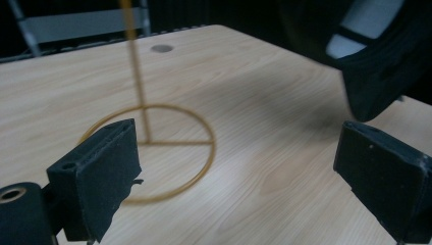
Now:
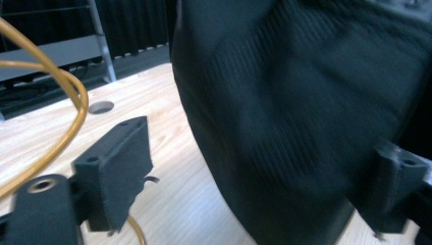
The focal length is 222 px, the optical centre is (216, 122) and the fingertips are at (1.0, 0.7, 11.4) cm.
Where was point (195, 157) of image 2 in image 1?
[248, 88]
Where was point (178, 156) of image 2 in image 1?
[232, 86]
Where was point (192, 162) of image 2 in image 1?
[245, 91]
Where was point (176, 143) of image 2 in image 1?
[230, 78]
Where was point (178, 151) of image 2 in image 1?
[232, 83]
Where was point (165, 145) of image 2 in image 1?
[220, 78]
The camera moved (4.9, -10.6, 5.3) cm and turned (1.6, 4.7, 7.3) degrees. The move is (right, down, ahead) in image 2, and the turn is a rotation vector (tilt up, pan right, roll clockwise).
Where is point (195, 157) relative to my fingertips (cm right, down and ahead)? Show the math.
Match in image 1: (248, 88)
Lens distortion: small
Without the rotation = (248, 88) rotated by (-1.6, -4.7, -7.3) degrees = (225, 92)
Disparity in y = 92 - 157 = -65 px
Pixels from centre = 92 - 122 = -30 px
Depth = (focal length × move down - pixels from centre × move ahead) / disparity = (222 × (-10.6) - (-30) × 5.3) / (-65) = (-2353.2 - (-159)) / (-65) = -2194.2 / (-65) = 33.8 cm
Right of the camera = (x - centre x) × depth / focal length = (195 - 216) × 33.8 / 222 = -3.2 cm
Down from the camera = (y - centre y) × depth / focal length = (157 - 122) × 33.8 / 222 = 5.3 cm
Offset = (right, down, depth) - fingertips = (-3.2, 5.3, 33.8) - (1.0, 0.7, 11.4) = (-4.2, 4.6, 22.4) cm
Between the fingers? no
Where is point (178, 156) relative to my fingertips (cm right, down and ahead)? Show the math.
Match in image 1: (232, 86)
Lens distortion: small
Without the rotation = (232, 86) rotated by (-1.6, -4.7, -7.3) degrees = (210, 92)
Disparity in y = 92 - 156 = -64 px
Pixels from centre = 92 - 122 = -30 px
Depth = (focal length × move down - pixels from centre × move ahead) / disparity = (222 × (-10.6) - (-30) × 5.3) / (-64) = (-2353.2 - (-159)) / (-64) = -2194.2 / (-64) = 34.3 cm
Right of the camera = (x - centre x) × depth / focal length = (178 - 216) × 34.3 / 222 = -5.9 cm
Down from the camera = (y - centre y) × depth / focal length = (156 - 122) × 34.3 / 222 = 5.3 cm
Offset = (right, down, depth) - fingertips = (-5.9, 5.3, 34.3) - (1.0, 0.7, 11.4) = (-6.9, 4.6, 22.9) cm
Between the fingers? no
